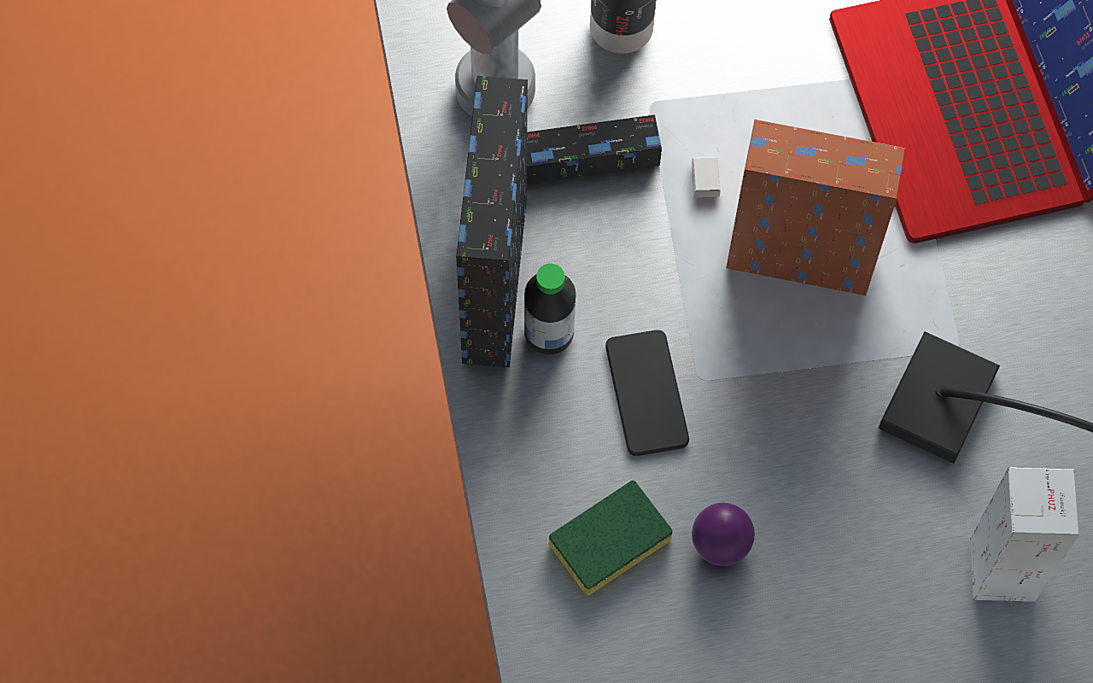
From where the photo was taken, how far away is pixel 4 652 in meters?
3.088

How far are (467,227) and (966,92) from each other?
0.699 metres

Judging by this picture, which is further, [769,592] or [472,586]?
[472,586]

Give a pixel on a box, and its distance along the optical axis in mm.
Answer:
(493, 220), 2337 mm

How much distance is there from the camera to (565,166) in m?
2.632

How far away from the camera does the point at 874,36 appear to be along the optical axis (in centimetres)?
273.0

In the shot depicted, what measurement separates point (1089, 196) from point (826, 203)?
0.386 m

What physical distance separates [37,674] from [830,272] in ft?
4.033

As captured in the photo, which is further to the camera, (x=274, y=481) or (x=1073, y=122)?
(x=274, y=481)

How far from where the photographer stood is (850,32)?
2732 millimetres

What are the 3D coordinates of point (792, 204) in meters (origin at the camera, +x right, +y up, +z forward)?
(0.261, 0.145, 2.447)

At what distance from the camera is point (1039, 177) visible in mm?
2653

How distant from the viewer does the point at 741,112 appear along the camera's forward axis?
8.855 feet

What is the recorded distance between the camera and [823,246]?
2517 mm

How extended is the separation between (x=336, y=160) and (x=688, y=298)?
95.3 centimetres

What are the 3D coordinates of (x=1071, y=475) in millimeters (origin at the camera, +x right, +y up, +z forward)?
(520, -133, 2289)

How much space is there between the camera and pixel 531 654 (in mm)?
2428

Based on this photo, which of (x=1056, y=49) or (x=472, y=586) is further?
(x=472, y=586)
